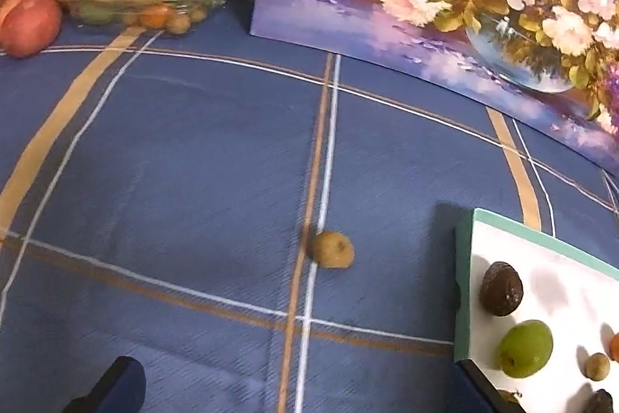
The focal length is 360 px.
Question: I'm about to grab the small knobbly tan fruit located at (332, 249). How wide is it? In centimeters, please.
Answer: approximately 2.5 cm

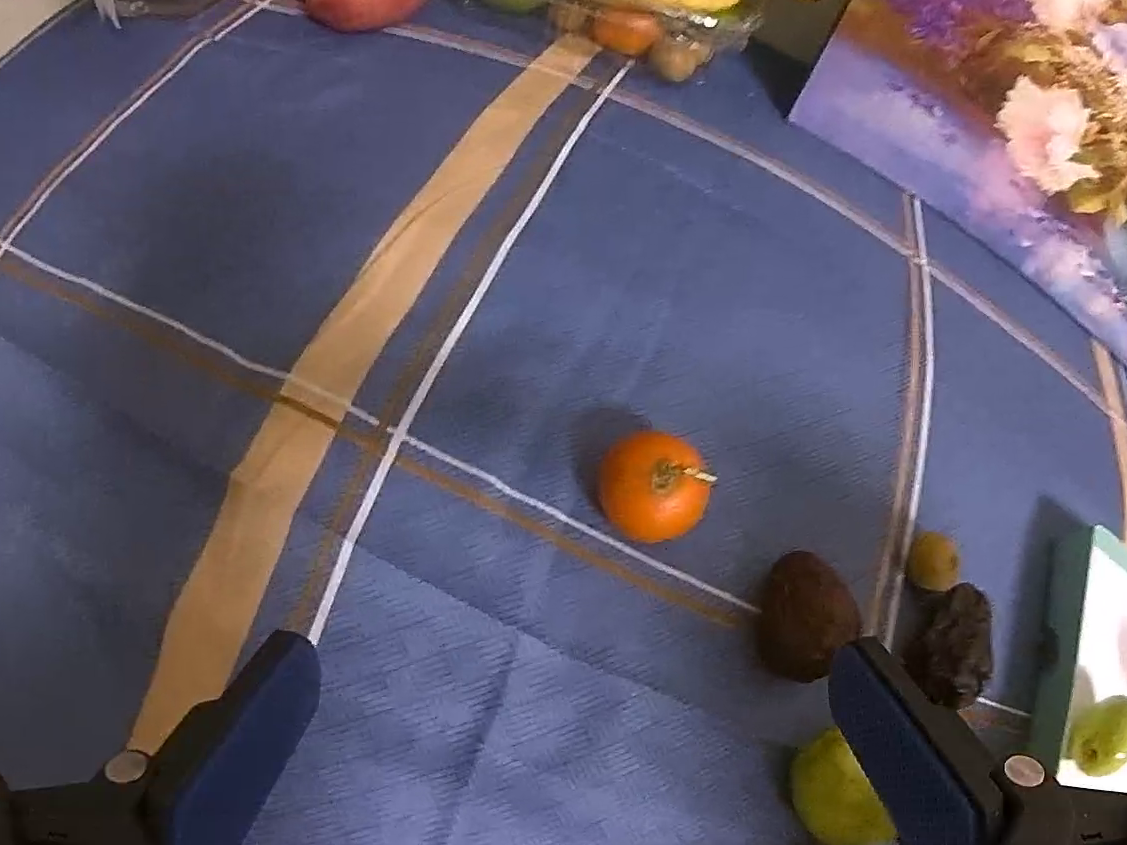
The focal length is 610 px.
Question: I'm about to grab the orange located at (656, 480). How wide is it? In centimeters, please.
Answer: approximately 3.5 cm

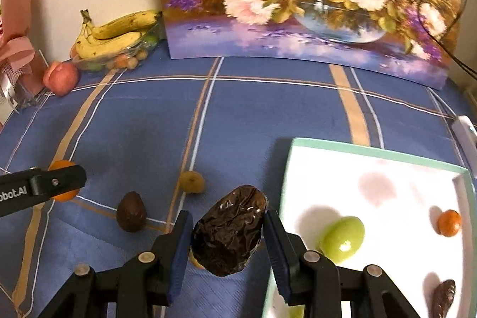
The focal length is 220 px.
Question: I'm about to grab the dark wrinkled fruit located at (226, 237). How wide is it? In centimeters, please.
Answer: approximately 3.3 cm

